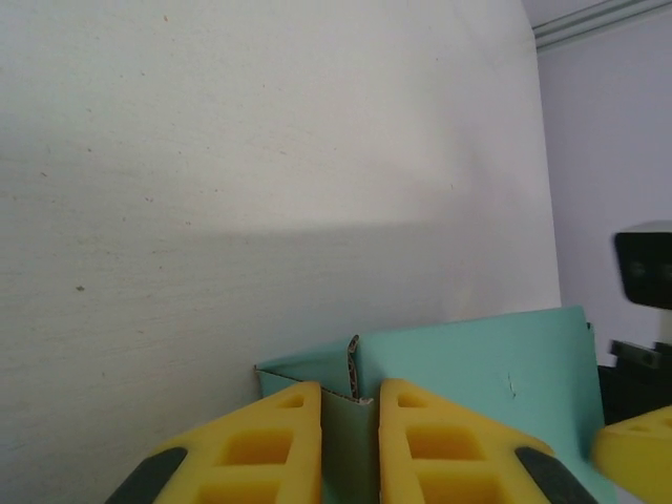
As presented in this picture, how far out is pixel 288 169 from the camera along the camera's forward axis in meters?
0.132

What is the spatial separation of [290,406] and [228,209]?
55 mm

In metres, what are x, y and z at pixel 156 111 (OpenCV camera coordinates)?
(-0.041, -0.032, 0.094)

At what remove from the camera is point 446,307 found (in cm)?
24.3

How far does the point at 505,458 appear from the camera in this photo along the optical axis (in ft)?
0.199

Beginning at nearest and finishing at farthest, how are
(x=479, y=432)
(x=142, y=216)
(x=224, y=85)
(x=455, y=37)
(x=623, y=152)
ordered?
(x=479, y=432) < (x=142, y=216) < (x=224, y=85) < (x=455, y=37) < (x=623, y=152)

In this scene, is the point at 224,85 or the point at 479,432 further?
the point at 224,85

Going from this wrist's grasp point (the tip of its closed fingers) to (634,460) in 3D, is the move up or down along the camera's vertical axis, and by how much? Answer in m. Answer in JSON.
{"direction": "down", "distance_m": 0.028}

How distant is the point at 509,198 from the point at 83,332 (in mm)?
412

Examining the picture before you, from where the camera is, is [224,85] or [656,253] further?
[656,253]

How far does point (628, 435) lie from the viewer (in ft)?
0.403

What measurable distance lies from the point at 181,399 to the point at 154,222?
41 mm

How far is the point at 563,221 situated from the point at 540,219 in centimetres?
19.1

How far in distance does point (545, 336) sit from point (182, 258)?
127 mm

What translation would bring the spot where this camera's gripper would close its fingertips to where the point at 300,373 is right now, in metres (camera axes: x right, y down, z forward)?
(-0.009, -0.006, 0.003)

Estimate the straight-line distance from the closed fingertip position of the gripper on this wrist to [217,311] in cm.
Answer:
3.9

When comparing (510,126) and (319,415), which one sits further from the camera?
(510,126)

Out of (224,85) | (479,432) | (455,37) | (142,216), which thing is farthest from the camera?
(455,37)

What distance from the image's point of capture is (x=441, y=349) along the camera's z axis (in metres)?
0.101

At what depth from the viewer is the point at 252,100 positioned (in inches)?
4.75

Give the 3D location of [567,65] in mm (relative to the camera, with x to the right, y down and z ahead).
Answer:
(416, -329, 721)

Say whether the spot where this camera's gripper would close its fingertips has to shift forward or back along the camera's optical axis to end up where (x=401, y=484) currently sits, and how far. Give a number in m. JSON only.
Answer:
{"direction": "back", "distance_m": 0.038}

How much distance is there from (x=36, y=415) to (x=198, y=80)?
0.269 feet

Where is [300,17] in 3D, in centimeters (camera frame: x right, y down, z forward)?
(-1.1, -8.2, 14.3)

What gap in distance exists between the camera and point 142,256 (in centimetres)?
8.9

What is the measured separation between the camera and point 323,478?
0.274 ft

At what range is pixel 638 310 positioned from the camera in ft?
2.113
